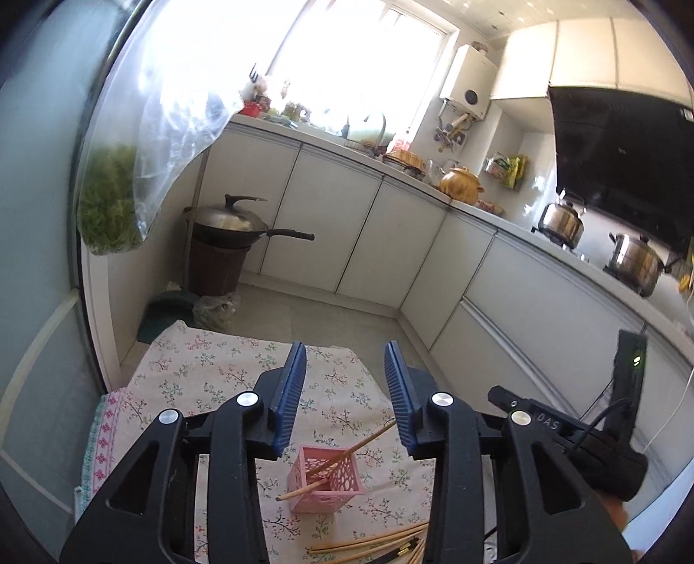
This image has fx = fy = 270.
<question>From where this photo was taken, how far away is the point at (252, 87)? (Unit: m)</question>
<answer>approximately 1.186m</answer>
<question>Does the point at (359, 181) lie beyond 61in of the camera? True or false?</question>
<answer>false</answer>
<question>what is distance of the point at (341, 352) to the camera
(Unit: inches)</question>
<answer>approximately 26.0in</answer>
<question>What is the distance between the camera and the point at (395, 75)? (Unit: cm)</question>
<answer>approximately 143.8cm</answer>
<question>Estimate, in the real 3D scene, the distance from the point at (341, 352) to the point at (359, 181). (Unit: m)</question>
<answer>approximately 0.804m</answer>
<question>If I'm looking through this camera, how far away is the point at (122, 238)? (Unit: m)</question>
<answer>approximately 0.168m</answer>
